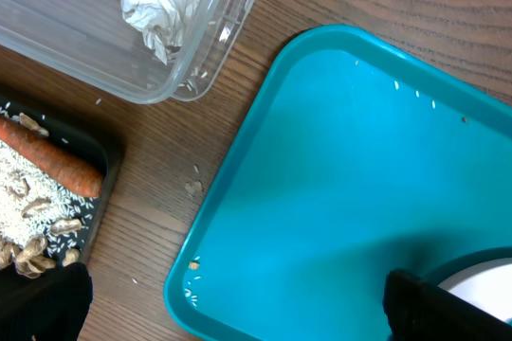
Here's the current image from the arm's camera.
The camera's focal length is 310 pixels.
How much distance separates the camera from the carrot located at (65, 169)? Answer in millimeters. Format: JSON -> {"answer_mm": 251}
Should the hand be moved left or right to match up with the carrot? Format: JSON -> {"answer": "left"}
